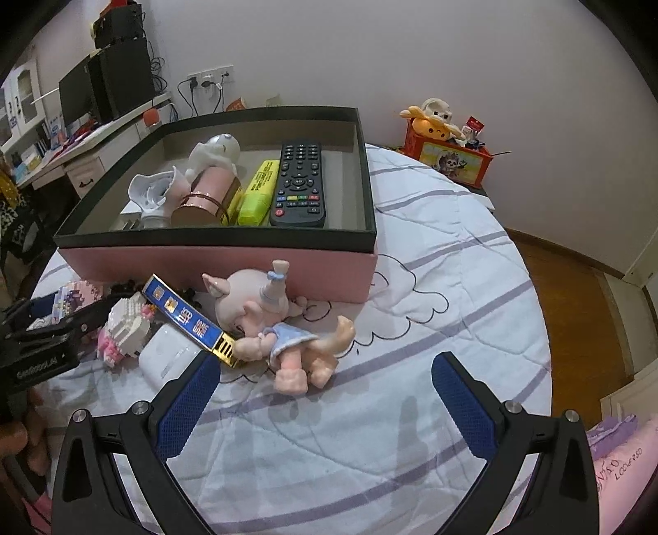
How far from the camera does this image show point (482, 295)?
16.5cm

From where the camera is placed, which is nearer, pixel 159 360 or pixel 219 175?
pixel 159 360

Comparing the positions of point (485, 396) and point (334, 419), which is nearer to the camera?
point (485, 396)

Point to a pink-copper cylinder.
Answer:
(206, 198)

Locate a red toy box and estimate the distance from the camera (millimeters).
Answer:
[448,152], 754 millimeters

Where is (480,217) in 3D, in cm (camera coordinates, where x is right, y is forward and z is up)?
(15.9, 21.8, 6.6)

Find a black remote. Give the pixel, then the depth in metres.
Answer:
(300,185), 0.213 metres

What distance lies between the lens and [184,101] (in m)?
0.849

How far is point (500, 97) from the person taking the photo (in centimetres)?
66.7

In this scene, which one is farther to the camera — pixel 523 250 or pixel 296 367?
pixel 523 250

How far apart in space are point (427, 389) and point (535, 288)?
1.444 metres

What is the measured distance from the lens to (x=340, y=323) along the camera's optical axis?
0.115 meters

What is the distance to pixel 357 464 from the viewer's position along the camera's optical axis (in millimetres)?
103

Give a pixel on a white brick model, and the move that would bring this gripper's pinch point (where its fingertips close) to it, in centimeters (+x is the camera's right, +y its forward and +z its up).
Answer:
[123,325], offset (-12.8, -0.7, 0.9)

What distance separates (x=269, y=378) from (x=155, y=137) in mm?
349

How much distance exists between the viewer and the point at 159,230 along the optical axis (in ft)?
0.403

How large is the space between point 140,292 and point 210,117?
0.250m

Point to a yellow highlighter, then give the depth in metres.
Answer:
(257, 194), 0.200 metres

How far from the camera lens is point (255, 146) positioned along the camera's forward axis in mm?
289

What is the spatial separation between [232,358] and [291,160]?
0.199 meters

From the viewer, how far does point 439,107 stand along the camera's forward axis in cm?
64.7

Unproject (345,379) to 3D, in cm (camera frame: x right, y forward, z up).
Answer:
(1.1, 13.2, -5.3)

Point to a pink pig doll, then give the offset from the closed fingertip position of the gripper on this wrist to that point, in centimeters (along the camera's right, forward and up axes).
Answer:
(280, 325), offset (-2.3, -0.5, 1.5)
